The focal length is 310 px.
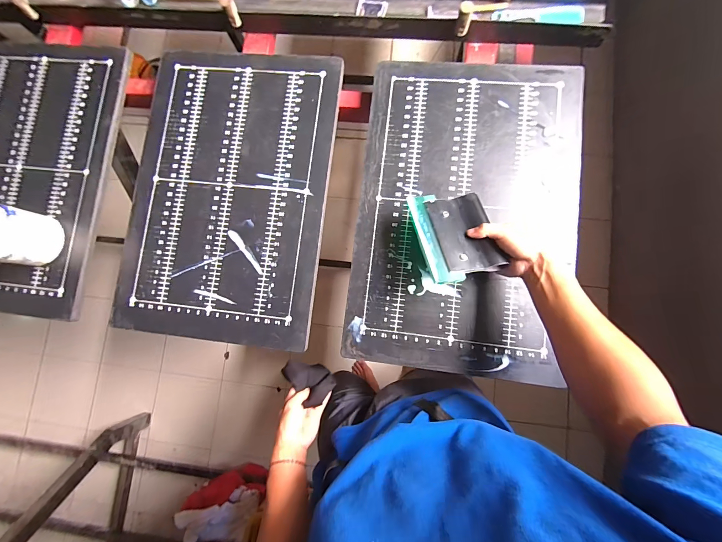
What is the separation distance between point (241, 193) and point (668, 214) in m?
1.55

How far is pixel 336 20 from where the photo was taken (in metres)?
0.63

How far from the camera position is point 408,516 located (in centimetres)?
30.7

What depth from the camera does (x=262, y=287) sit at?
595mm

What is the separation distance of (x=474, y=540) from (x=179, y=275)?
24.49 inches

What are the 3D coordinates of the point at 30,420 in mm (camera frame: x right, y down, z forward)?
(-1669, 751, 1551)

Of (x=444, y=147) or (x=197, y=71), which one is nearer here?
(x=444, y=147)

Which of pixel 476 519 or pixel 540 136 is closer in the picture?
pixel 476 519

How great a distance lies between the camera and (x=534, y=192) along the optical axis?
22.93 inches

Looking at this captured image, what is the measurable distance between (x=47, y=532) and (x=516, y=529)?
2343mm

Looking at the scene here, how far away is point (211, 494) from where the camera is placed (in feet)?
4.27

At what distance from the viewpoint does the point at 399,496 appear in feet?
1.10

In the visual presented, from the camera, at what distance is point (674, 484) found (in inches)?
9.32

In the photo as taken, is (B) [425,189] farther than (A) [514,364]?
Yes

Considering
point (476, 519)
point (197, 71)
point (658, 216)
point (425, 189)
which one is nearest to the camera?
point (476, 519)

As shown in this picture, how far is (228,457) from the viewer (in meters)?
1.54

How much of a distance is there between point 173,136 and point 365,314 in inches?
21.71

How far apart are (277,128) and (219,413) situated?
56.73 inches

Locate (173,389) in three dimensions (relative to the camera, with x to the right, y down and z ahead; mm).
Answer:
(-944, 597, 1547)

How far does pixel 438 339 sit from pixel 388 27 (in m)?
0.65

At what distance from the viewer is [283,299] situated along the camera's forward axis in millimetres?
589

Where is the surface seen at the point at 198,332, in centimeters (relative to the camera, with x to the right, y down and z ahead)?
(-31.3, 11.8, 59.3)

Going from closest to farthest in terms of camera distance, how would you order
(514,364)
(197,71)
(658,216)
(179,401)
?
1. (514,364)
2. (197,71)
3. (658,216)
4. (179,401)
